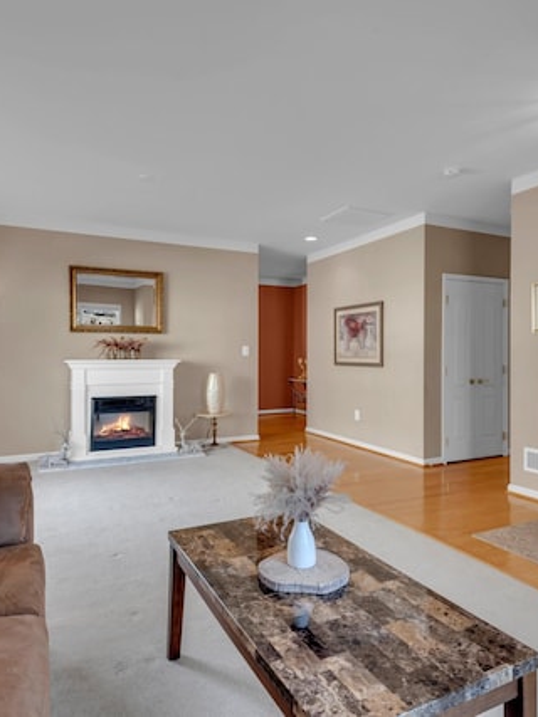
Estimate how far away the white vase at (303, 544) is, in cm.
148.9
